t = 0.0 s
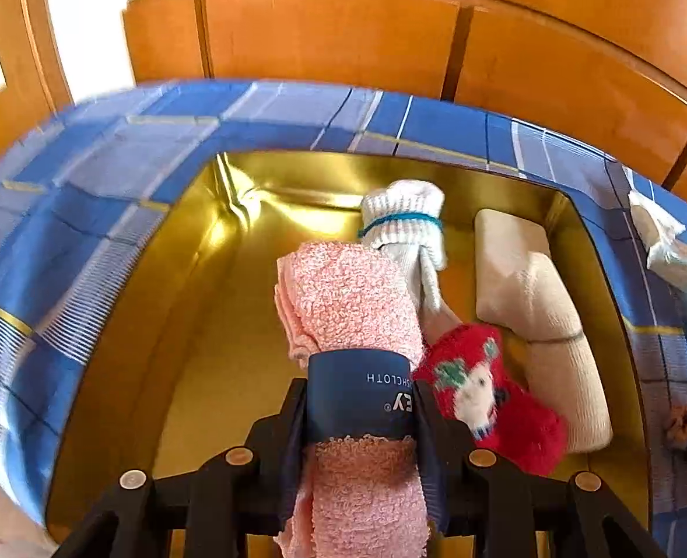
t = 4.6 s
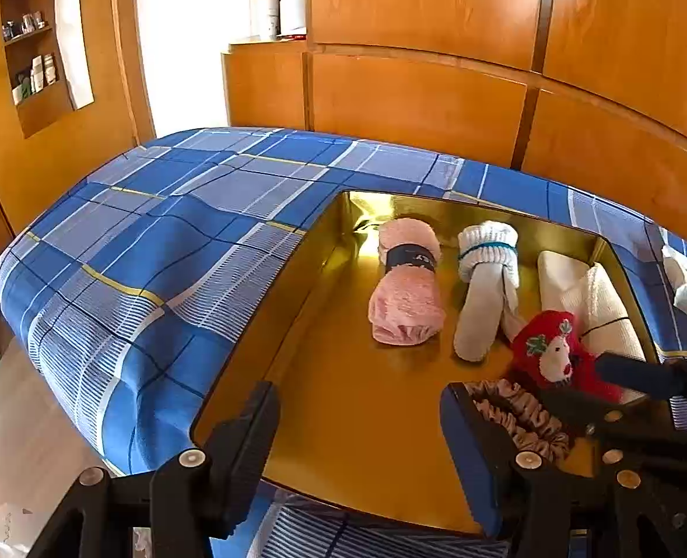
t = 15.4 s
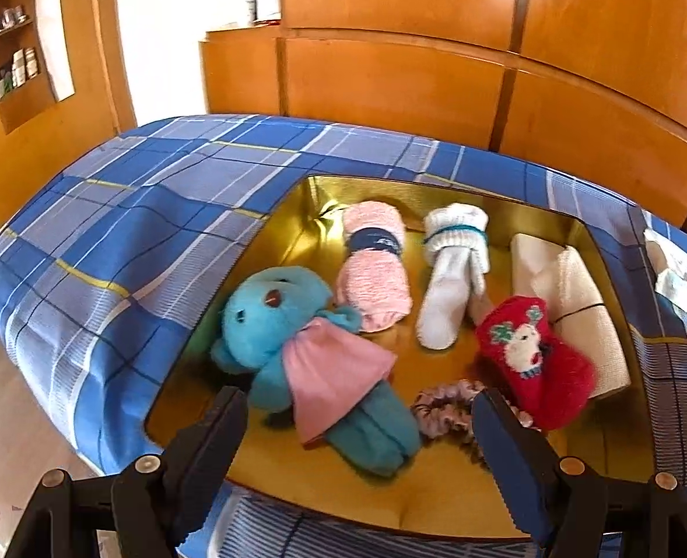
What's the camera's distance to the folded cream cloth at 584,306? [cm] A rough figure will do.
About 20 cm from the camera.
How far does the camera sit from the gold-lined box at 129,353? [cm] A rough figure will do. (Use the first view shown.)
17 cm.
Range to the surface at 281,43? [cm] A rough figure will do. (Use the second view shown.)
57 cm, roughly.
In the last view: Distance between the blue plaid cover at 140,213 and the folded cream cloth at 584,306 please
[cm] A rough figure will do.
I'd say 44 cm.
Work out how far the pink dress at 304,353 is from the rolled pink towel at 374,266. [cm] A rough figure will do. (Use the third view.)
That's roughly 8 cm.
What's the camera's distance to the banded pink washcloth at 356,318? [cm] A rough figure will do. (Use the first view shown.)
About 12 cm from the camera.
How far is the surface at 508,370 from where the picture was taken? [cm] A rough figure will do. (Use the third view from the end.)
Roughly 19 cm.
